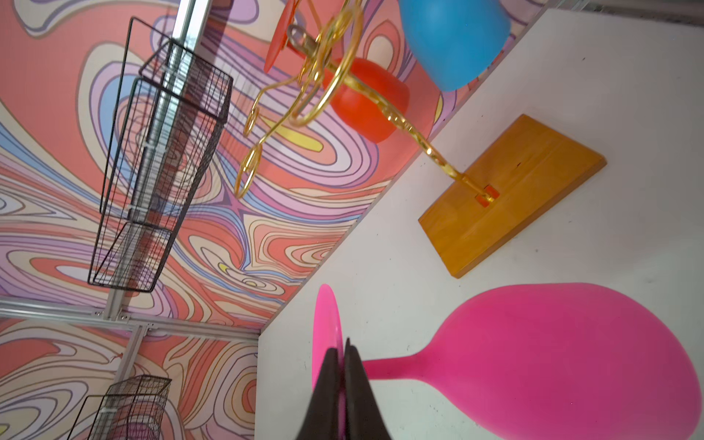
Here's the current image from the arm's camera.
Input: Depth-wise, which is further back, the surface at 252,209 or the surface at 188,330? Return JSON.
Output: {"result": "surface at 188,330"}
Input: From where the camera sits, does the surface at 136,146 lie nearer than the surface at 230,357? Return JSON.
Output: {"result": true}
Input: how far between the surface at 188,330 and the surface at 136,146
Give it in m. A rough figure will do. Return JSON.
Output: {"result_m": 0.62}
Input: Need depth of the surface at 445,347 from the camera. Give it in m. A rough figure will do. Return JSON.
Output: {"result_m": 0.12}
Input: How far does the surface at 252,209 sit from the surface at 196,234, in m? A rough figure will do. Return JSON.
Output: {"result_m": 0.16}
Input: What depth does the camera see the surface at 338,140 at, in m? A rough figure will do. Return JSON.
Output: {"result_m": 0.53}
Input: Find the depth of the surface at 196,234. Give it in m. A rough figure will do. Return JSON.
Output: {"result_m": 0.63}
